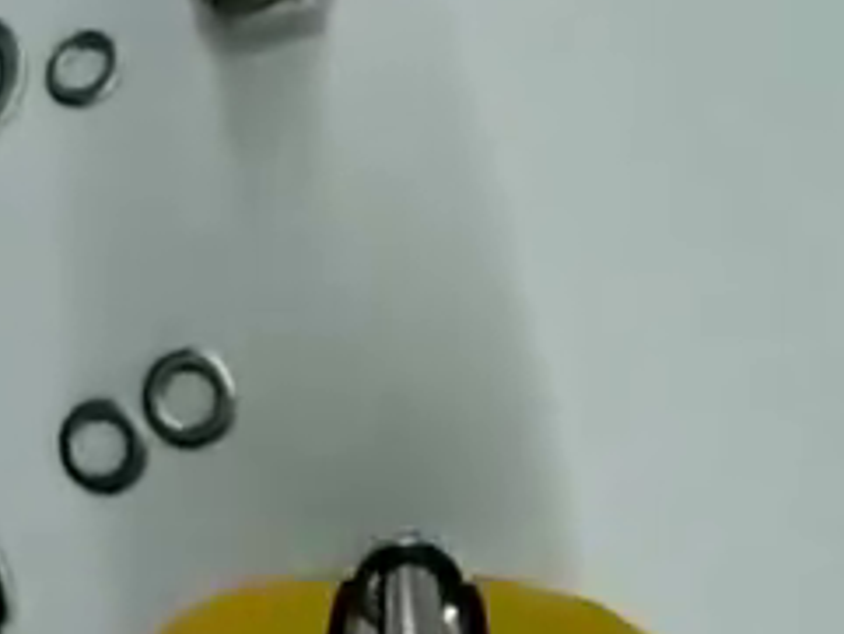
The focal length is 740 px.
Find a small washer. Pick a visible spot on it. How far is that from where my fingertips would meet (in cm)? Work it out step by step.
Where the fingertips would meet: at (397, 601), depth ≈ 12.5 cm
Small washer: at (190, 366), depth ≈ 14.1 cm
Forward = object depth - fingertip depth = 14.1 - 12.5 = 1.6 cm
Right of the fingertips ≈ -4.0 cm
Down from the fingertips ≈ -4.2 cm
Straight-line distance = sqrt(forward^2 + right^2 + down^2) = sqrt(1.6^2 + (-4.0)^2 + (-4.2)^2) = 6.0 cm
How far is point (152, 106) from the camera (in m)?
0.153
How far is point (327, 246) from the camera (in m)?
0.145
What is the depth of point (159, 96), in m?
0.154
